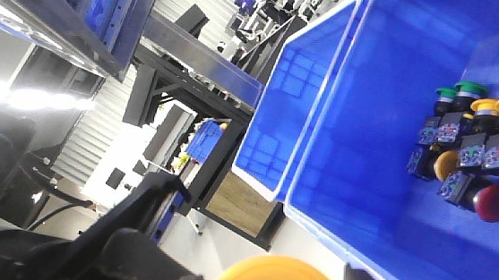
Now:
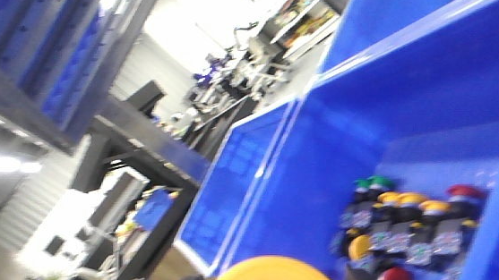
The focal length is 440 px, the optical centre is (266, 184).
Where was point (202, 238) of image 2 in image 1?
[258, 164]
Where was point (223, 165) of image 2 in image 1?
[277, 87]
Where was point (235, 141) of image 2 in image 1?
[288, 59]
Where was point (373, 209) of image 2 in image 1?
[462, 120]
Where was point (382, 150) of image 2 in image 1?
[471, 52]
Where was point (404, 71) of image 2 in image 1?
out of view
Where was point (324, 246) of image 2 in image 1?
[402, 165]
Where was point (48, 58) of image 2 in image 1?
out of view
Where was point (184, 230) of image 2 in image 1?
[240, 156]
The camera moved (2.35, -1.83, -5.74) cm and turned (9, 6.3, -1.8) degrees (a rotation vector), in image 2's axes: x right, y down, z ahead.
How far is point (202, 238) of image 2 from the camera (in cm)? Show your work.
In image 1: (258, 164)
Lens distortion: small
Without the rotation = (258, 164) rotated by (-9, -6.3, 1.8) degrees = (209, 232)
Disparity in x = 209 - 202 = 7 px, too small to triangulate
Depth by eye ≈ 104.2 cm
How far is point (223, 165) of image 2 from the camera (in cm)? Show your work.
In image 1: (277, 87)
Lens distortion: small
Without the rotation = (277, 87) rotated by (-9, -6.3, 1.8) degrees = (231, 157)
Disparity in x = 231 - 223 = 8 px, too small to triangulate
Depth by eye ≈ 106.6 cm
